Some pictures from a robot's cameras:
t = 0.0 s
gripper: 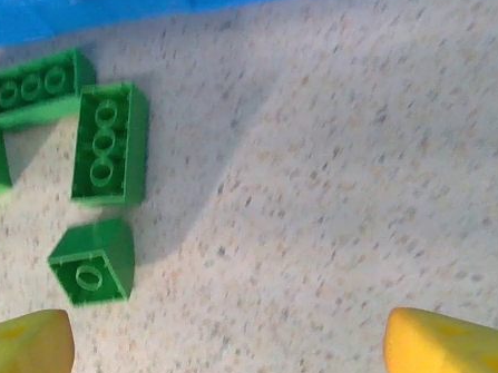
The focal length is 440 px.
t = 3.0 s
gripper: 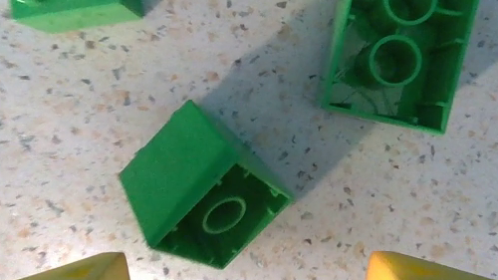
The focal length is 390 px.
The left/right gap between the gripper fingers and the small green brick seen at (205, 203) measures 1 cm to the left.
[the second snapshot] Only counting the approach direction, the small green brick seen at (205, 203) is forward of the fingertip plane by 2 cm.
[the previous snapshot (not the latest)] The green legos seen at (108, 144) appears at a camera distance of 23 cm.
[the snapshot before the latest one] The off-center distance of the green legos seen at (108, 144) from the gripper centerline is 6 cm to the left.
